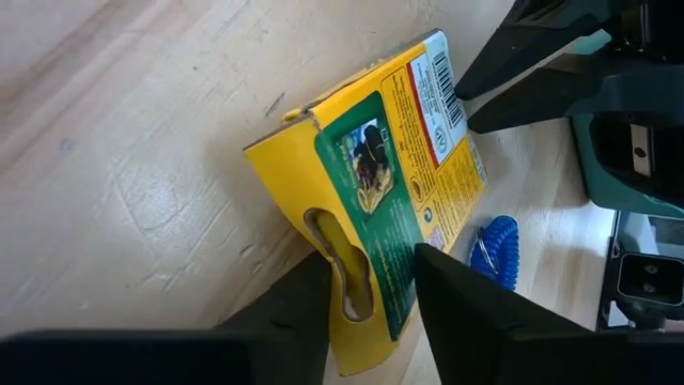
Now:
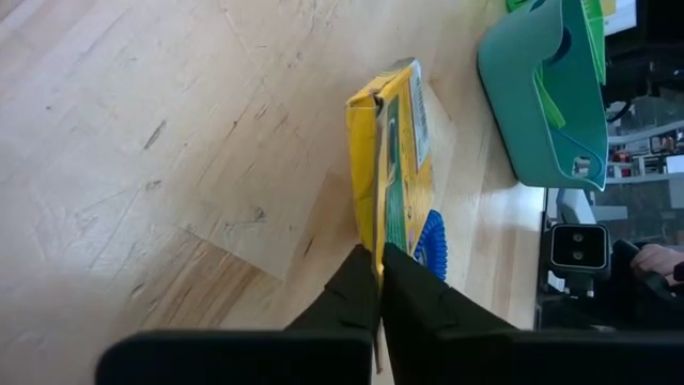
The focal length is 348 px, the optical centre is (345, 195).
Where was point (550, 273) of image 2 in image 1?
[613, 303]
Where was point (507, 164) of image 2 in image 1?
[580, 181]
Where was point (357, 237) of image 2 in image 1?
hidden
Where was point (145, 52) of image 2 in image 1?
[275, 25]
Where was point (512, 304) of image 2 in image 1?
hidden
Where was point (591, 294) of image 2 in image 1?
[662, 331]
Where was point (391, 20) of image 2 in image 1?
[486, 19]
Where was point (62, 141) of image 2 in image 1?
[202, 100]
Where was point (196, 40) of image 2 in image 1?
[317, 18]
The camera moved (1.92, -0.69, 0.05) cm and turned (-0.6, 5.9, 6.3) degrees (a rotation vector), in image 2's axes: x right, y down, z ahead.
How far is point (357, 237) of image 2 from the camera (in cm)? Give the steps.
Same point in image 1: hidden, so can't triangulate
Depth ≈ 14.8 cm
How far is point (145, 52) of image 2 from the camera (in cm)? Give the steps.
Same point in image 1: (275, 25)
Lens distortion: small
With the camera's turn undone = (275, 25) rotated by (0.6, -5.9, -6.3) degrees = (217, 26)
Parallax in x = 217 - 145 = 72 px
Pixels from centre = 217 - 345 = -128 px
Depth = (focal length · move right - pixels from centre · move ahead) / parallax = (348 · 1.92 - (-128) · 0.05) / 72 = (668.16 - (-6.4)) / 72 = 674.56 / 72 = 9.4 cm
